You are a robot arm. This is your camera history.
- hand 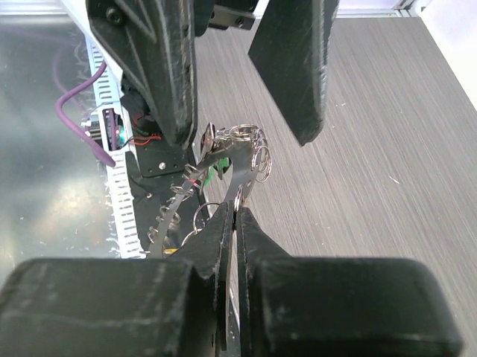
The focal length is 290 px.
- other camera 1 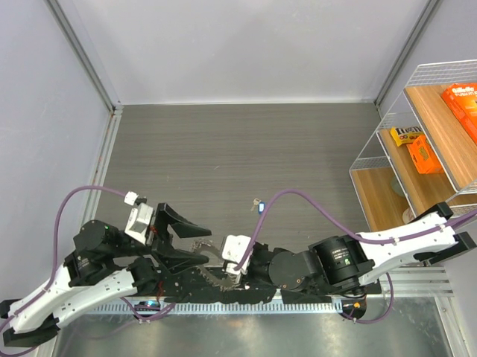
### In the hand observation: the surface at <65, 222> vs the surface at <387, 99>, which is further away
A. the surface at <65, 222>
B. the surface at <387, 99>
B

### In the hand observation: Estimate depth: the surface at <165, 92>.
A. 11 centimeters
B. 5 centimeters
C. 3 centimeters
A

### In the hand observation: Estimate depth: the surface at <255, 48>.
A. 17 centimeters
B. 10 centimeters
A

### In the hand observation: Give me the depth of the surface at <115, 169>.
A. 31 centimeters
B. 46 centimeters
B

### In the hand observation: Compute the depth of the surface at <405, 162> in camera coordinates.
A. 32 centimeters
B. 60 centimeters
B

